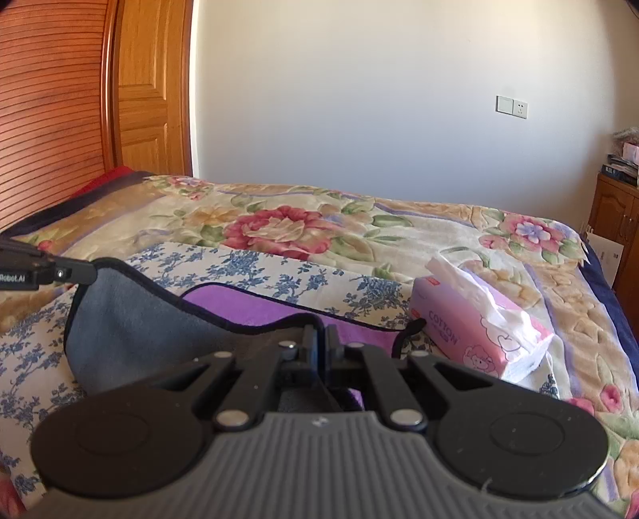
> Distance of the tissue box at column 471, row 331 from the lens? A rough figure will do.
0.25 m
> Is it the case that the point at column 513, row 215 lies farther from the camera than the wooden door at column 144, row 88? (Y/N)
N
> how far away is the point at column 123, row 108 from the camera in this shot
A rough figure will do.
1.19 m
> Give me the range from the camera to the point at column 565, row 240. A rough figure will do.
0.58 m
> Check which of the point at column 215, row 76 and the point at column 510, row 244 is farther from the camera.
the point at column 215, row 76
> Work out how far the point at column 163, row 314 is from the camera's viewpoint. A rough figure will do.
0.19 m
